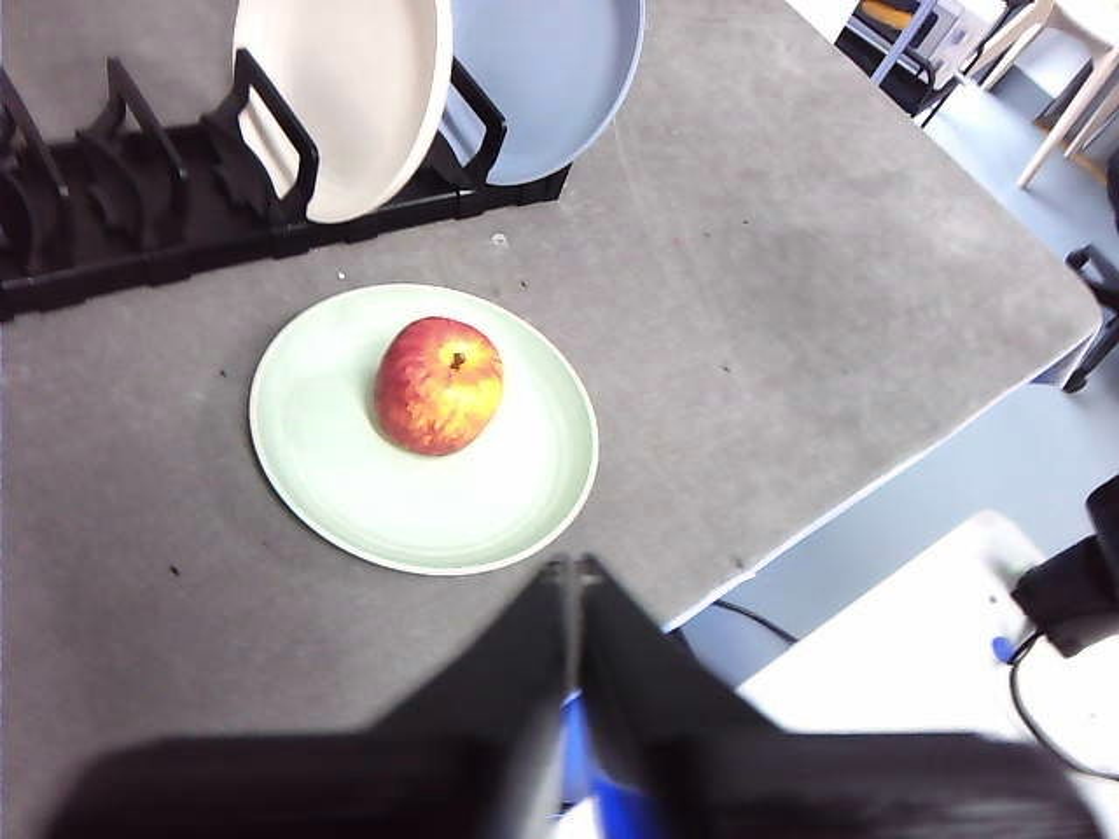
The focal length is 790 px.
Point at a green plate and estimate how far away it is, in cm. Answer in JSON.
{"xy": [331, 448], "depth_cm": 45.3}
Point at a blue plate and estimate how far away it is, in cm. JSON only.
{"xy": [551, 72], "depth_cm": 58.5}
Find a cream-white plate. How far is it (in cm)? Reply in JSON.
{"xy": [348, 90], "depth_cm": 51.4}
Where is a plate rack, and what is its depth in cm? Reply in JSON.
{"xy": [159, 219], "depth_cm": 48.5}
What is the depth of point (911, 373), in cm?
67.0
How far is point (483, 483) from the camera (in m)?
0.472
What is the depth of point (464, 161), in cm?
59.6
